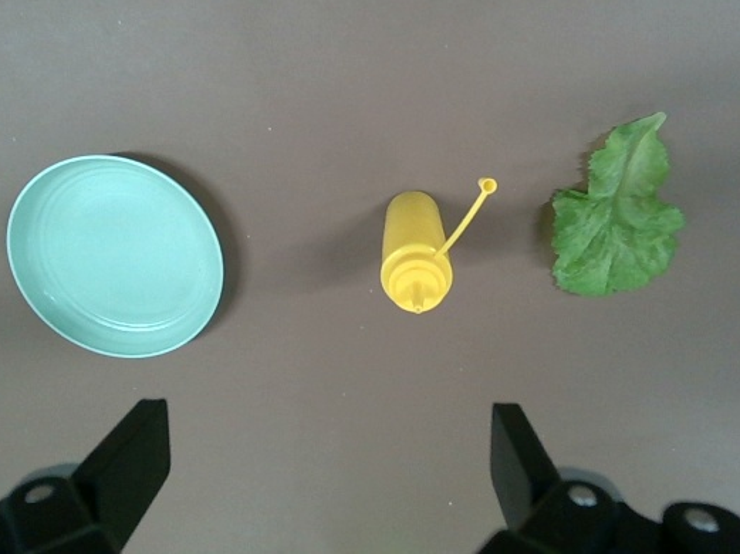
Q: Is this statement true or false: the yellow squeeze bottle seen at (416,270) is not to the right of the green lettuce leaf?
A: True
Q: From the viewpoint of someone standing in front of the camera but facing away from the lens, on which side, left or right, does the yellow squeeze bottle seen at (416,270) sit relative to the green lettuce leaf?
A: Left
